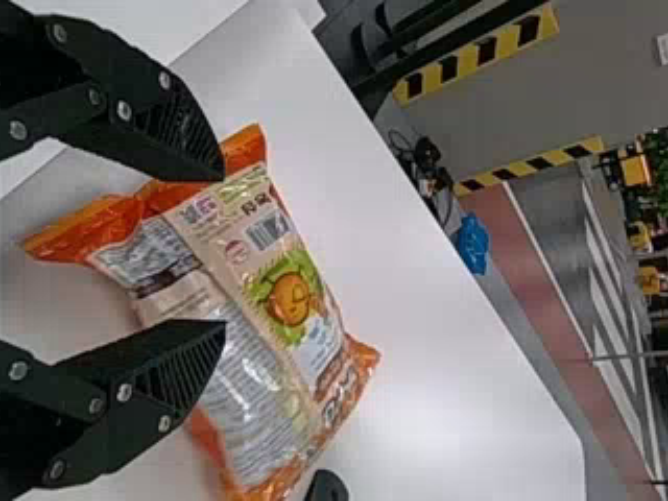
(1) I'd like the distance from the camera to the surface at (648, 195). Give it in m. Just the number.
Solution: 8.141
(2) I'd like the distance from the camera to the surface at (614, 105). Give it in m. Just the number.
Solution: 1.897
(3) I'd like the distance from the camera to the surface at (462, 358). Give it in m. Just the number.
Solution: 0.644
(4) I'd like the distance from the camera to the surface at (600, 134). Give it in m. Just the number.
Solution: 1.998
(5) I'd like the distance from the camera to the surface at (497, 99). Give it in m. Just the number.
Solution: 2.087
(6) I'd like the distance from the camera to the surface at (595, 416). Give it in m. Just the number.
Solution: 4.091
